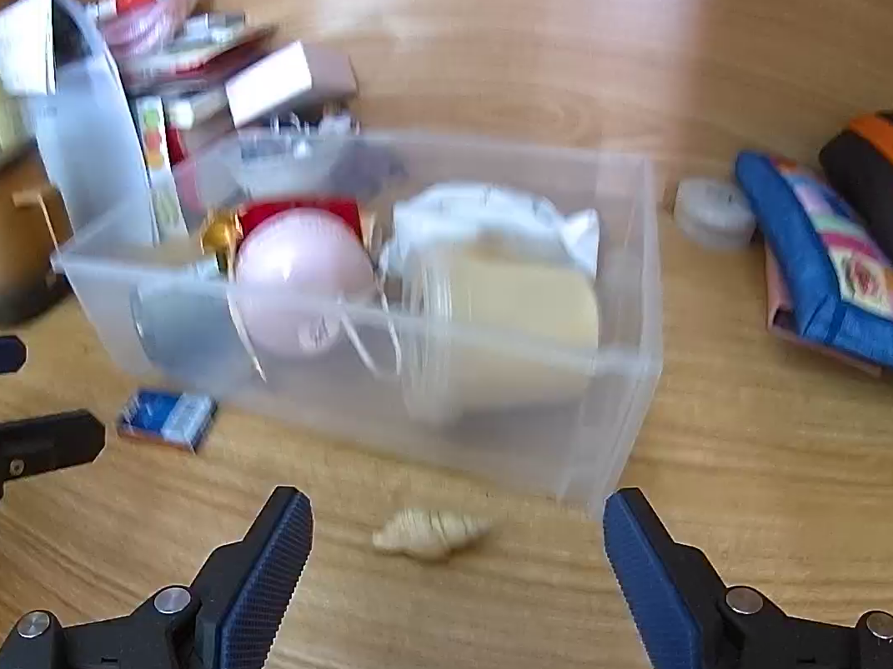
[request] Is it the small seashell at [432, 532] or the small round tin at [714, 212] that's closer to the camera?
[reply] The small seashell
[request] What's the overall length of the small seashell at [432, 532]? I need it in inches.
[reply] 1.4 inches
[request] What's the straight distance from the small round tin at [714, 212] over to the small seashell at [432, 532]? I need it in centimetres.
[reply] 29.1 centimetres
